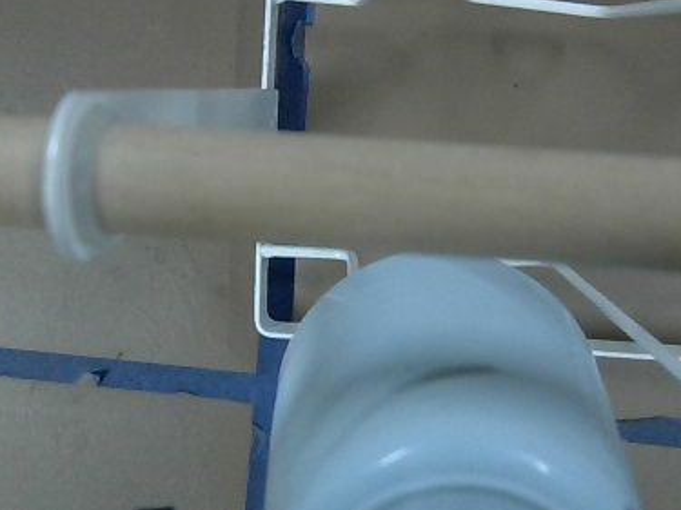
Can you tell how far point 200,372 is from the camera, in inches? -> Approximately 11.1 in.
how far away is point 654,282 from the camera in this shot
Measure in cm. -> Approximately 26.6 cm.
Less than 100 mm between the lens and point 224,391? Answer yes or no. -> No.
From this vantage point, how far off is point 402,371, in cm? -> Approximately 13.4 cm.
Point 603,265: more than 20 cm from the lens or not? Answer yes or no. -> No.
